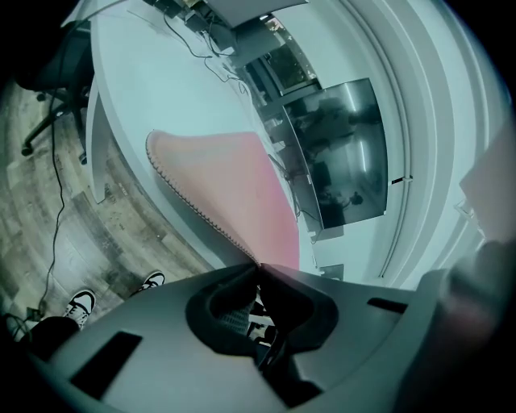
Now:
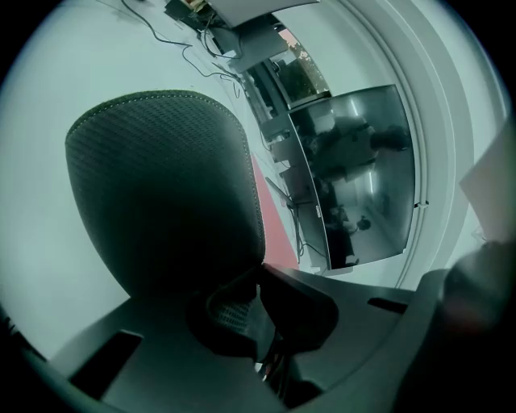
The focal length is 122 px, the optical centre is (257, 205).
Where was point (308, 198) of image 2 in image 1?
[301, 171]
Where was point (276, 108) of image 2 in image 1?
[269, 94]
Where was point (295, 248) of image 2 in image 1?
[294, 212]
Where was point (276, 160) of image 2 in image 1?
[273, 141]
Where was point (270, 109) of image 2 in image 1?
[263, 93]
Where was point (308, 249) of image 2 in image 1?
[304, 215]
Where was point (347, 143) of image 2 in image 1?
[328, 127]
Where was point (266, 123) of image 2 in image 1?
[261, 108]
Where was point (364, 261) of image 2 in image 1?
[353, 221]
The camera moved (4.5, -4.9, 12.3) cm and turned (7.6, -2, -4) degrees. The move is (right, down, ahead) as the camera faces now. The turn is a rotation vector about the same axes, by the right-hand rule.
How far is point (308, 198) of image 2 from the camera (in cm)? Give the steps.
Match in image 1: (301, 171)
Lens distortion: small
Corrected for the turn = (301, 171) rotated by (-7.6, 2, 4) degrees = (306, 191)
Shift in y = 191 - 198 = -7 px, too small to triangulate
Depth ≈ 47.2 cm
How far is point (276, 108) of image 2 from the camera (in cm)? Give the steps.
Match in image 1: (269, 94)
Lens distortion: too large to triangulate
Depth ≈ 68.7 cm
